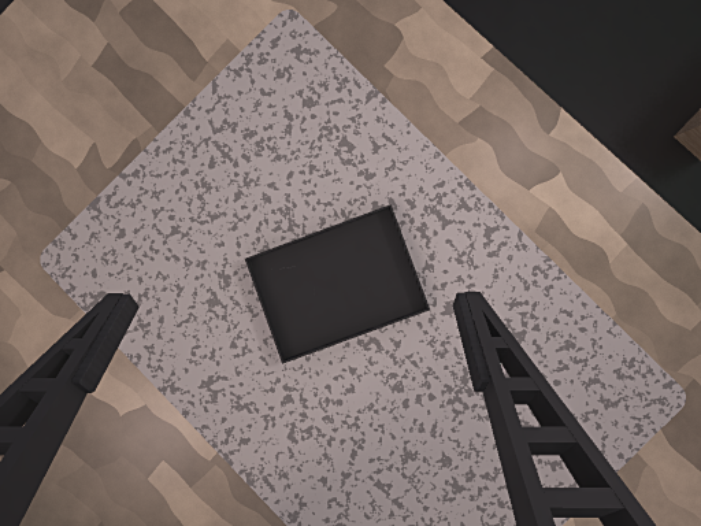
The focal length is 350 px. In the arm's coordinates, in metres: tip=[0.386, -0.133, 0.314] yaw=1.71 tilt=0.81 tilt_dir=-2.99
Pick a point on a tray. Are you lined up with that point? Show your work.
Tray: pixel (337, 284)
Going straight down, the gripper lands at: (343, 277)
Gap right in the image ~ -0.007 m
Gap up in the image ~ -0.007 m
Image right, in the arm's axes = (cos(yaw), sin(yaw)) = (cos(1.71), sin(1.71)) = (-0.139, 0.990)
Image up, in the arm's axes = (-sin(yaw), cos(yaw)) = (-0.990, -0.139)
Move = gap right * image right + gap up * image up = -0.007 * (-0.139, 0.990) + (-0.007) * (-0.990, -0.139) = (0.008, -0.006) m
Goal = tip + move = (0.386, -0.133) + (0.008, -0.006) = (0.394, -0.139) m
Length of the move = sqrt(0.008**2 + (-0.006)**2) = 0.010 m
Lined up (within 0.02 m)? 0.010 < 0.02, so yes
